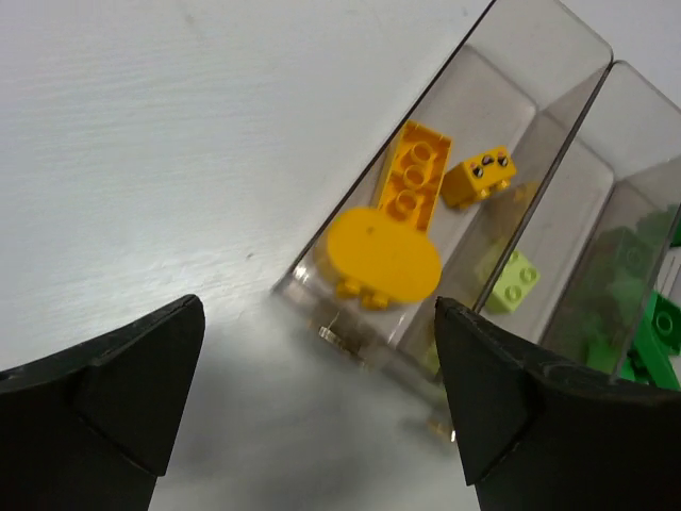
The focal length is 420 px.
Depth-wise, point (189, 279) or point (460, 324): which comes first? Point (460, 324).
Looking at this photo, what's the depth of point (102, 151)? Around 0.218 m.
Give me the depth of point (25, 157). Around 0.208 m.
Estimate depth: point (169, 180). Around 0.224 m.
